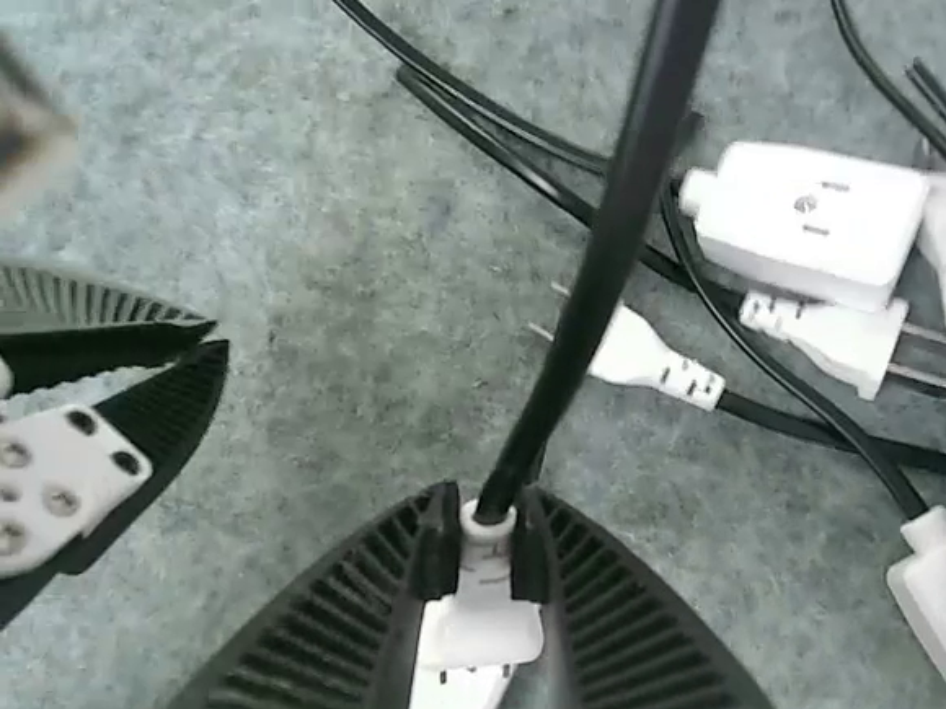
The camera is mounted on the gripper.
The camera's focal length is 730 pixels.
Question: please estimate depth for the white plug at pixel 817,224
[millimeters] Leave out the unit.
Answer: 179

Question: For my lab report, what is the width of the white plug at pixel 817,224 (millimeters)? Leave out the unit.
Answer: 34

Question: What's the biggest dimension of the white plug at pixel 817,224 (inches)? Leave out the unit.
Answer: 2.3

